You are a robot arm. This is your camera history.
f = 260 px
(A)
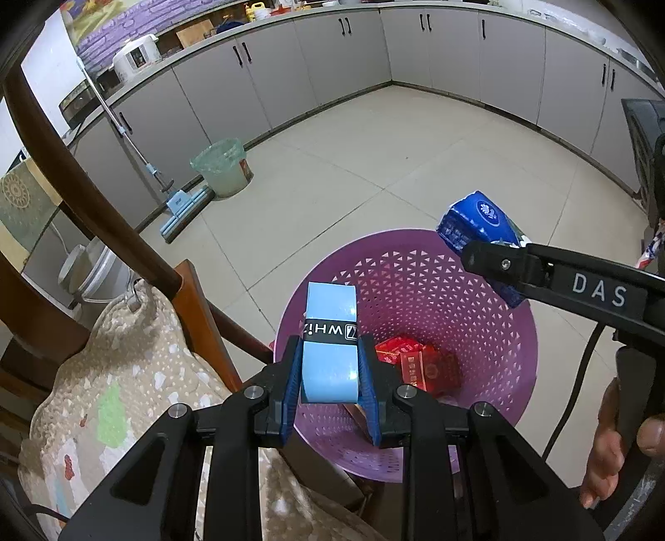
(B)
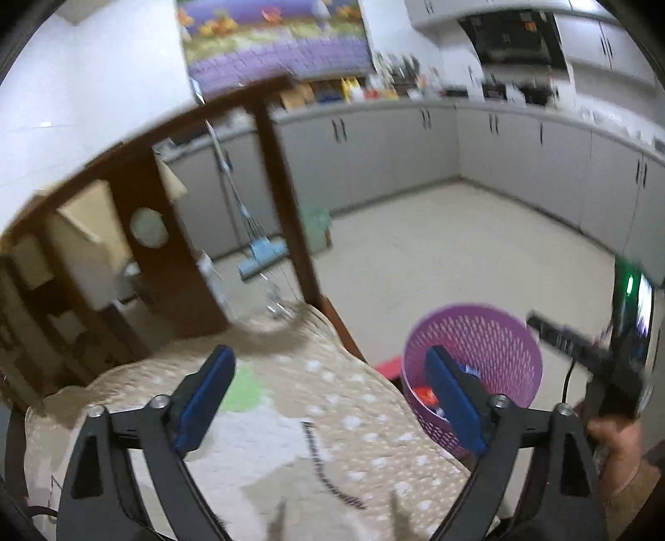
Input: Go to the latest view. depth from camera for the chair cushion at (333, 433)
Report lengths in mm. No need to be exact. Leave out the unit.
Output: 240
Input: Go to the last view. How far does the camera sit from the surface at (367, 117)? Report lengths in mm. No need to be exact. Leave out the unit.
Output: 1468
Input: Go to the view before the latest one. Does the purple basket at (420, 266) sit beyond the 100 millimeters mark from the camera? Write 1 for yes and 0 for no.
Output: 1
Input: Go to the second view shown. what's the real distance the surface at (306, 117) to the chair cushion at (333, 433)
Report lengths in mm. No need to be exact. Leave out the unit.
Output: 1578
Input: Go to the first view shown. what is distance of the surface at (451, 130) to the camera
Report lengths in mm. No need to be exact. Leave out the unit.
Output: 1091
